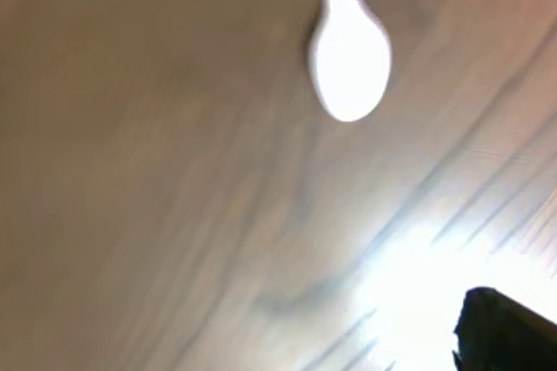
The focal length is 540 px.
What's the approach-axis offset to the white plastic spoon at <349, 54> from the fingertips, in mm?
172 millimetres
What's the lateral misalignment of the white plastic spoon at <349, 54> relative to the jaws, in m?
Right: 0.068 metres
